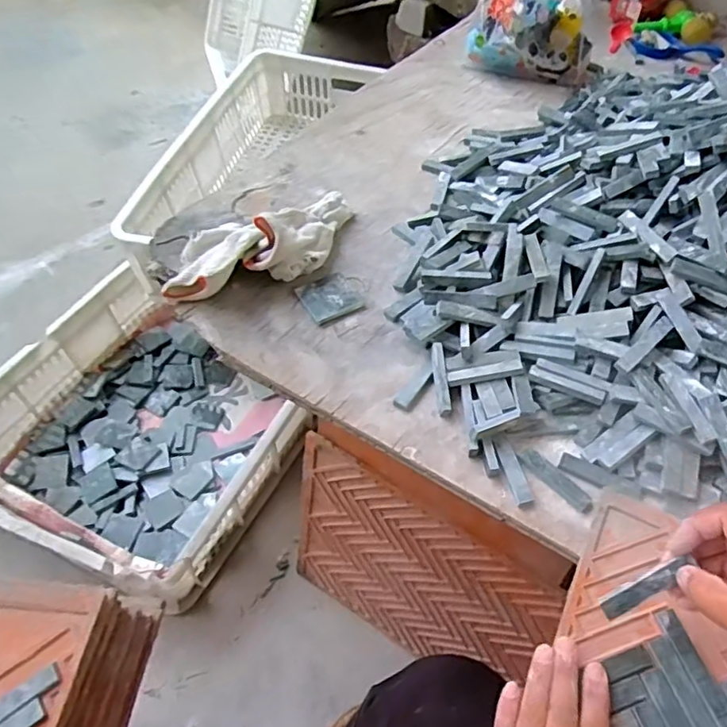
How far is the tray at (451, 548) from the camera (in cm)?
67.8
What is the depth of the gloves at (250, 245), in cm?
53.1
